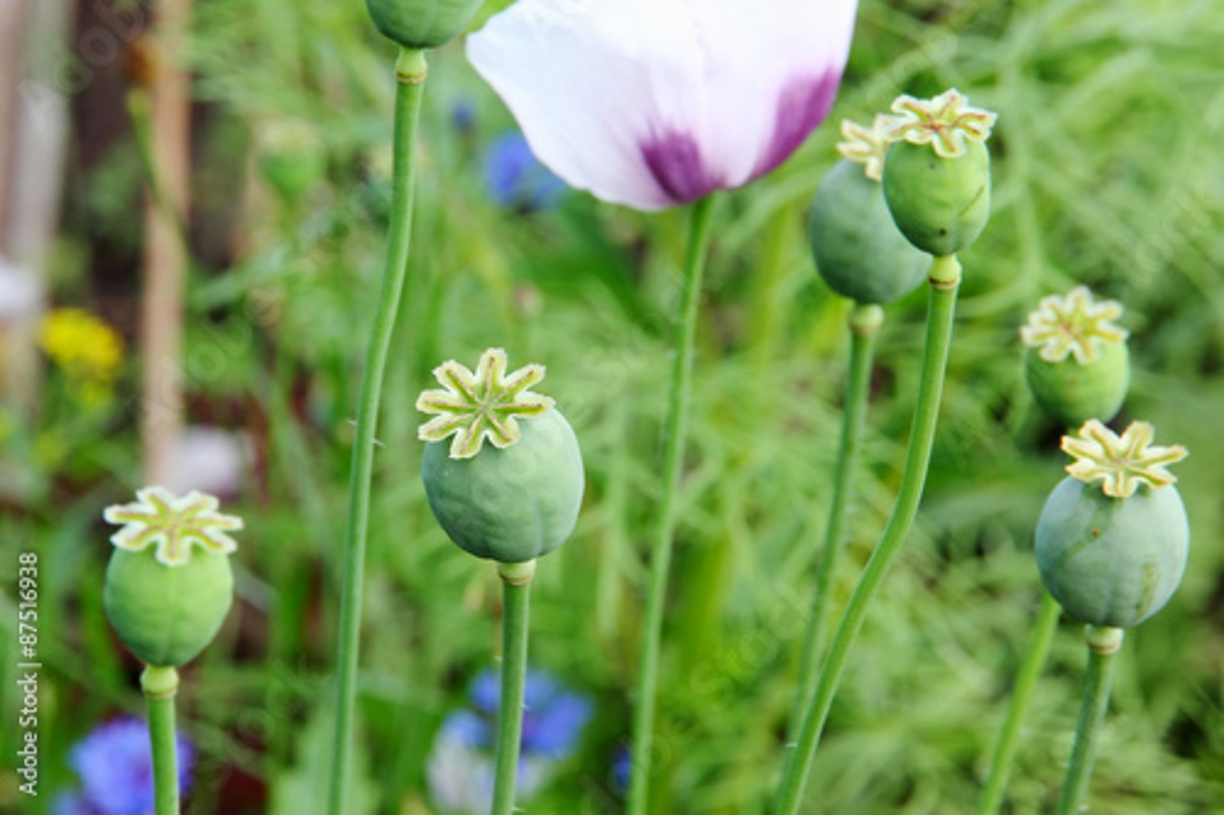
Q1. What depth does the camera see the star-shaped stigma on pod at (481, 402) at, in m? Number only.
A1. 0.509

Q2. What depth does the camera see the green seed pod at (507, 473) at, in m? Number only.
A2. 0.510

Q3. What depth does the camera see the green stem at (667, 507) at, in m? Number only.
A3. 0.616

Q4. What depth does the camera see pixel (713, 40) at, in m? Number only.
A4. 0.604

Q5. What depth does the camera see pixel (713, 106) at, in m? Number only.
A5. 0.613

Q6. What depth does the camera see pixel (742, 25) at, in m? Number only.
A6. 0.601

